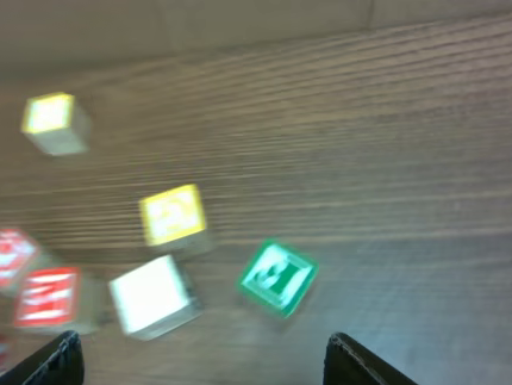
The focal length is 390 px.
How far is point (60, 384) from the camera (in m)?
0.08
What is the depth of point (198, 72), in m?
0.30
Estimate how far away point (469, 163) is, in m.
0.21
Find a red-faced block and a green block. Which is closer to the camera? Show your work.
Red-faced block: pixel (60, 299), depth ≈ 20.6 cm
Green block: pixel (280, 272), depth ≈ 18.5 cm
Comparison: 18.5 < 20.6
Closer to the camera: green block
